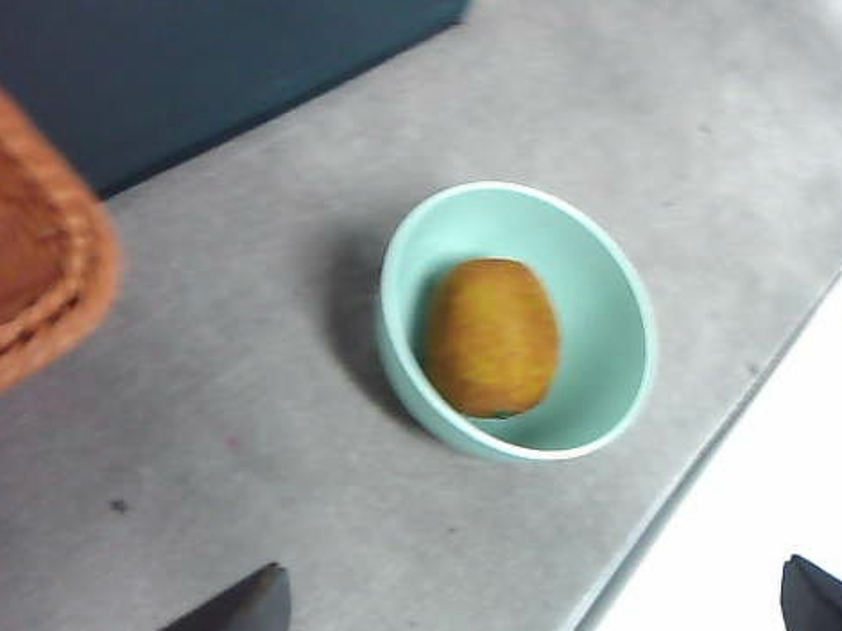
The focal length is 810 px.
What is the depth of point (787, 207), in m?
0.521
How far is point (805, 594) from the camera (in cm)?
10.9
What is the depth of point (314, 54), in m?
0.378
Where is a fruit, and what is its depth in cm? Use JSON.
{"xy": [489, 337], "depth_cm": 32.6}
